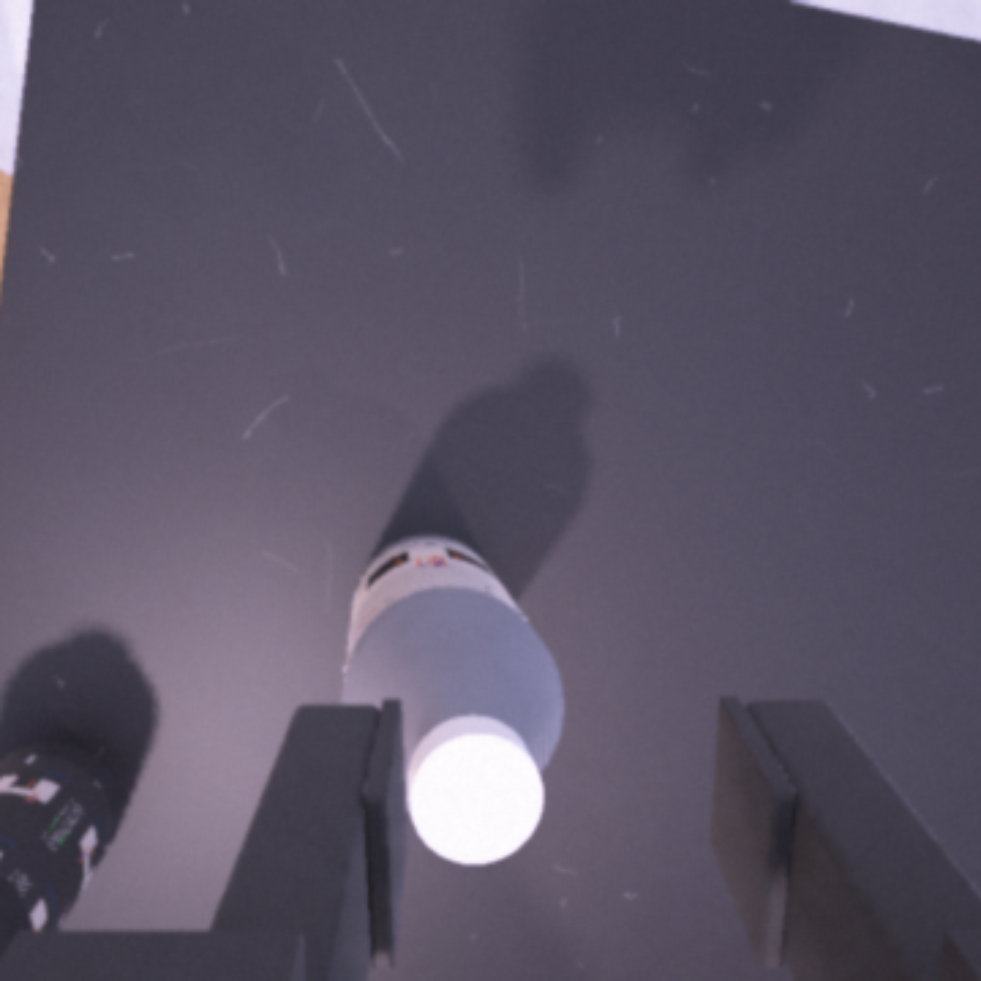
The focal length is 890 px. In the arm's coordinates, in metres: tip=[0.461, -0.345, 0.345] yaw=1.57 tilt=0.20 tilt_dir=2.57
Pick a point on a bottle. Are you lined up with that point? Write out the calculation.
Bottle: pixel (456, 685)
Going straight down, the gripper lands at: (428, 516)
Gap right in the picture ≈ -0.004 m
Gap up in the picture ≈ -0.024 m
Picture right, in the arm's axes = (cos(yaw), sin(yaw)) = (cos(1.57), sin(1.57)) = (0.001, 1.000)
Picture up, in the arm's axes = (-sin(yaw), cos(yaw)) = (-1.000, 0.001)
Move = gap right * picture right + gap up * picture up = -0.004 * (0.001, 1.000) + (-0.024) * (-1.000, 0.001) = (0.024, -0.004) m
Goal = tip + move = (0.461, -0.345) + (0.024, -0.004) = (0.485, -0.349) m
Distance to move = sqrt(0.024^2 + (-0.004)^2) = 0.024 m
Lined up (within 0.02 m)? 0.024 >= 0.02, so no
